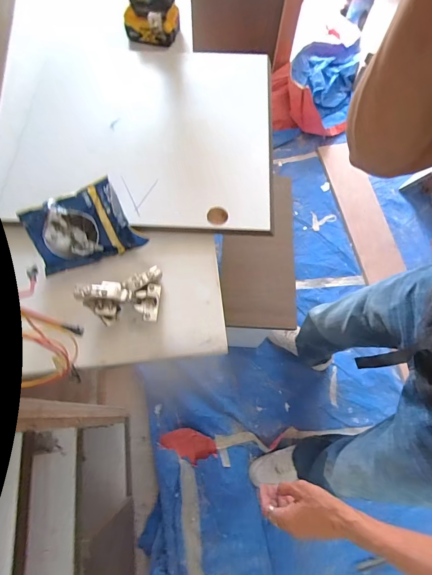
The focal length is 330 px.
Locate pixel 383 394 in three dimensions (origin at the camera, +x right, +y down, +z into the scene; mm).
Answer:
(599, 383, 1182)

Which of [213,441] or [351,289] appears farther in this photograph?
[351,289]

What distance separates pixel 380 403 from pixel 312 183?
978 mm

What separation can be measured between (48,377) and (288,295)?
1.974ft

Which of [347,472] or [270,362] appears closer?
[347,472]

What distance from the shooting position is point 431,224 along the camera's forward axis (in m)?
1.437

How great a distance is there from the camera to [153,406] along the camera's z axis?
1.215 m

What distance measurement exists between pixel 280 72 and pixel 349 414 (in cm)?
166.8

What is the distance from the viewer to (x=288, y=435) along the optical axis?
1.145 meters

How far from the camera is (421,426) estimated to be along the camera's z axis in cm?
47.0

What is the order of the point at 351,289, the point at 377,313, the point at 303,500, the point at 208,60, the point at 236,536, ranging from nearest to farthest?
the point at 303,500
the point at 377,313
the point at 208,60
the point at 236,536
the point at 351,289

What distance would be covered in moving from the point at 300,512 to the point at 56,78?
1.005 m

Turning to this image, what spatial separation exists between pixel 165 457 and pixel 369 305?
838 millimetres

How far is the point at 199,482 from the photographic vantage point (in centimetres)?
109.1

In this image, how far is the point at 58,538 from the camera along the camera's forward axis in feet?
2.160

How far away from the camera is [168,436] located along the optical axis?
1119 mm

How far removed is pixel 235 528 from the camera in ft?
3.490

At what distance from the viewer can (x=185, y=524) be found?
41.52 inches

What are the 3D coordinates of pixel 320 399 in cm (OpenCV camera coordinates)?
(37.7, 40.3, 118.9)

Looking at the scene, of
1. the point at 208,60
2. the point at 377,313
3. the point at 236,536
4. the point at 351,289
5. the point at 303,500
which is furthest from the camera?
the point at 351,289

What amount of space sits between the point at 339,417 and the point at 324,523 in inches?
30.55

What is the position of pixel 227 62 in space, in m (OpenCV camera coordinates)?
(0.025, -0.484, 0.709)

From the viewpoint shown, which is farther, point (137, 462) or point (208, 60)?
point (137, 462)
